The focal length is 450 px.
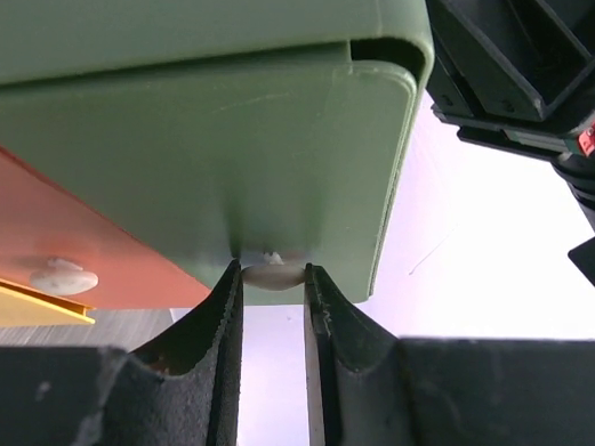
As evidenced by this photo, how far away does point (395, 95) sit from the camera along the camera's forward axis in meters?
0.068

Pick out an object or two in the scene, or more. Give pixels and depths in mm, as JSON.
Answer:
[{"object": "orange drawer", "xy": [13, 225], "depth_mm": 116}, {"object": "green top drawer", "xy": [195, 156], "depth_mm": 84}]

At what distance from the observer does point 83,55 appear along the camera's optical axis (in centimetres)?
6.2

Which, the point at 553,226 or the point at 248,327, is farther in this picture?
the point at 248,327

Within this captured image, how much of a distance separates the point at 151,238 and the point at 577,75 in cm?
12.8

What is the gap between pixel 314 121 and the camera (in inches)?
2.90

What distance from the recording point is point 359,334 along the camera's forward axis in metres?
0.088

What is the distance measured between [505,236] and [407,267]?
5.12 inches

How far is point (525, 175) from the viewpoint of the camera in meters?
0.534

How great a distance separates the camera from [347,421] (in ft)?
0.217

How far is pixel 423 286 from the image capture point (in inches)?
24.68

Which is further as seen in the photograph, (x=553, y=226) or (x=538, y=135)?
(x=553, y=226)

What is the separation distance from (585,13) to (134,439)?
0.519 feet

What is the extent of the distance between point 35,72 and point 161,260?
9.4cm

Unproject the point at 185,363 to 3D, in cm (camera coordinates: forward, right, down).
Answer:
(7.2, -1.8, 2.3)

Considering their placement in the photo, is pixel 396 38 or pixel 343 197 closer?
pixel 396 38

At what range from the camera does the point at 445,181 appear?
548 mm

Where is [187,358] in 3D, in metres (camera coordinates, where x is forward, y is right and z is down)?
(0.074, -0.018, 0.023)
